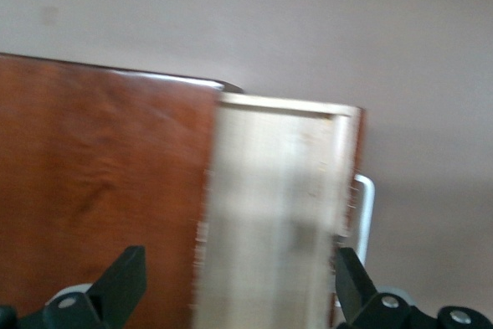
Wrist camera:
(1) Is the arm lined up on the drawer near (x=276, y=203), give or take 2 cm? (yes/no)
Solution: No
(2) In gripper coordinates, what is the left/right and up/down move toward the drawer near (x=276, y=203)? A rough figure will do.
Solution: Right: 1 in / down: 2 in
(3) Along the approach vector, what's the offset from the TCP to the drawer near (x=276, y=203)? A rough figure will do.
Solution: 10 in
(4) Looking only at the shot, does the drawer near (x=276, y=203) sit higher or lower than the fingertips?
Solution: Higher
